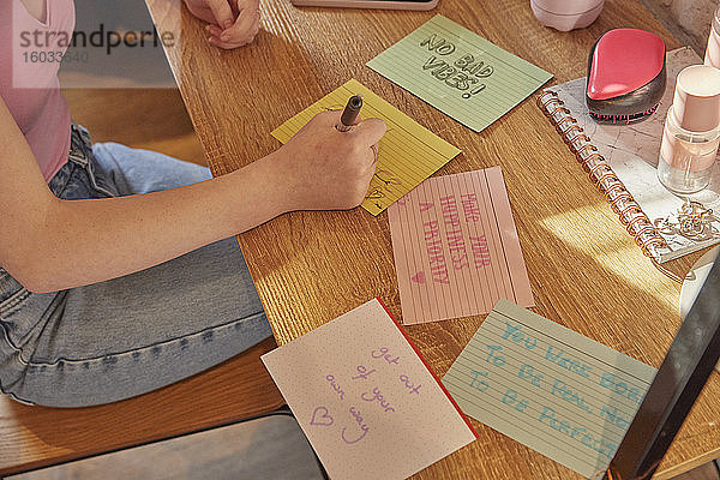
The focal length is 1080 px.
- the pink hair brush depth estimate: 102.2 centimeters.
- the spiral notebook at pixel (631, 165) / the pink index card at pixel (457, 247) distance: 18.7 centimeters.
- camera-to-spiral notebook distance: 101.6 centimeters.
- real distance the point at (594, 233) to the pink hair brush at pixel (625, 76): 16.0 centimeters.
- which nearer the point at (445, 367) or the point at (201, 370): The point at (445, 367).
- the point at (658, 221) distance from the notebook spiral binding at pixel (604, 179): 6.6 centimeters.
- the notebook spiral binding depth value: 100.3 centimeters.
